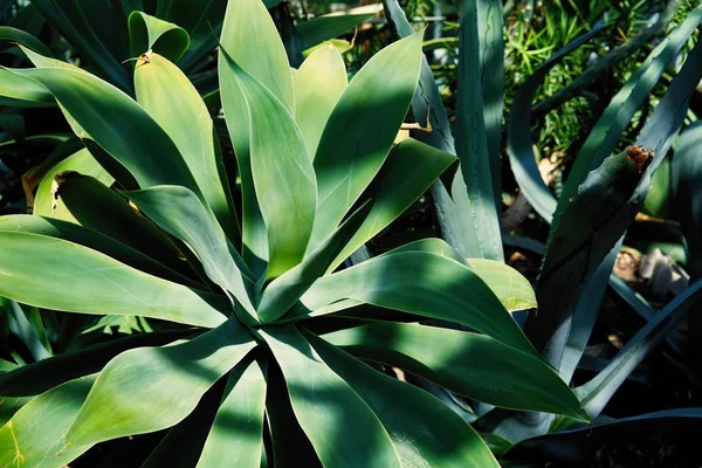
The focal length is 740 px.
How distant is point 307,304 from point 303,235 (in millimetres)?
107

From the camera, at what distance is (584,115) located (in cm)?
246

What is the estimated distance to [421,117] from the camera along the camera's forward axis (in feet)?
4.30

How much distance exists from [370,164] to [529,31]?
5.49 feet

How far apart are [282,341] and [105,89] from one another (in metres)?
0.45

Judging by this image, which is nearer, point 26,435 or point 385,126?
point 26,435

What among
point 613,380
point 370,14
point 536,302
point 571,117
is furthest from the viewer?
point 571,117

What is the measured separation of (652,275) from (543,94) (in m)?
0.68

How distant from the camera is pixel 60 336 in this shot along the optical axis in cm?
157

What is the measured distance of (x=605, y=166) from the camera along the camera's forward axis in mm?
981

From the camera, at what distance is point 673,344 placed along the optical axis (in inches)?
63.2

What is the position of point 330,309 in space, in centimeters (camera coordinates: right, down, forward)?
(-3, 11, 109)

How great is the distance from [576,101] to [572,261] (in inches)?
57.2

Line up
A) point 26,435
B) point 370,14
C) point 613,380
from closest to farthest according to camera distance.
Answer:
1. point 26,435
2. point 613,380
3. point 370,14

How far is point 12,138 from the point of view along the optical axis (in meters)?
1.79

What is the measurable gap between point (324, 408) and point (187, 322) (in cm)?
24

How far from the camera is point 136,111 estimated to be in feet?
3.60

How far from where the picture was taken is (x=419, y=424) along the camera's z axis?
3.30ft

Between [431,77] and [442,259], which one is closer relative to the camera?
[442,259]

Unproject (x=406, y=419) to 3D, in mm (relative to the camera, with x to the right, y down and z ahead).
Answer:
(76, 252, 1013)

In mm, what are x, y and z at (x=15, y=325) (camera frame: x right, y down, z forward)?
(-646, 177, 1434)

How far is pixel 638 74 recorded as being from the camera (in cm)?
156
